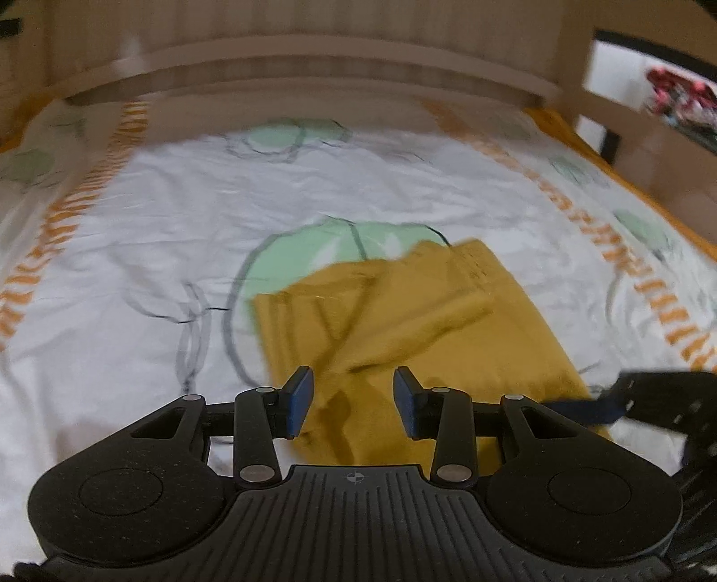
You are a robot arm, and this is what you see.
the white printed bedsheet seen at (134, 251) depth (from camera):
0.30 metres
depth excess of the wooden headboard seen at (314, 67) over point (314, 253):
0.48 metres
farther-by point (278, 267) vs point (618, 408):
0.17 metres
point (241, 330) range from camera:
0.25 metres
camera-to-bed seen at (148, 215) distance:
0.36 metres
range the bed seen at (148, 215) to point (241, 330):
0.24 metres
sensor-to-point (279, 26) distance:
0.69 metres
